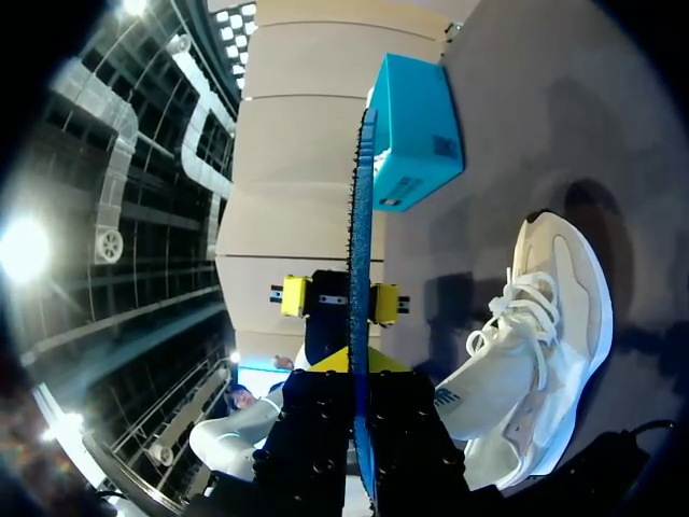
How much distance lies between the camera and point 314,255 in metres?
1.641

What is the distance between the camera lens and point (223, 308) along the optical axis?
5899mm

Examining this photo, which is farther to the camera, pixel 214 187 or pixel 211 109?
pixel 214 187

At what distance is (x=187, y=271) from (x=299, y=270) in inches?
209.26

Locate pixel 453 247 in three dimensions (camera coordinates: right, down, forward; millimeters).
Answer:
(179, -34, 404)

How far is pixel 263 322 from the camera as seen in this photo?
1845 millimetres

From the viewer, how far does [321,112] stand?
5.121ft

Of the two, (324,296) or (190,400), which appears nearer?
(324,296)

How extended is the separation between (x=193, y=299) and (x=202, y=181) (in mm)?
3345

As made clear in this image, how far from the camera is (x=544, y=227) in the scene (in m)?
0.144

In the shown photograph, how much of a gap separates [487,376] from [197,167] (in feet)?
21.037

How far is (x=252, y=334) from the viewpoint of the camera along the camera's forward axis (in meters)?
1.881

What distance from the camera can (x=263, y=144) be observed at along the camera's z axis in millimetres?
1579

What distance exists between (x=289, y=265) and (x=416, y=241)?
123.1 cm

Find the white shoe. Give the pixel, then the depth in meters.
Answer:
(538, 345), 0.113 meters

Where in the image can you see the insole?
[359,248]

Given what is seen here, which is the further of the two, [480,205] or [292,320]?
[292,320]

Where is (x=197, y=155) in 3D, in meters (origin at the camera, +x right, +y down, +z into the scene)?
(-4.115, -2.776, 4.176)

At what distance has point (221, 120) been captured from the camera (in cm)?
439.2
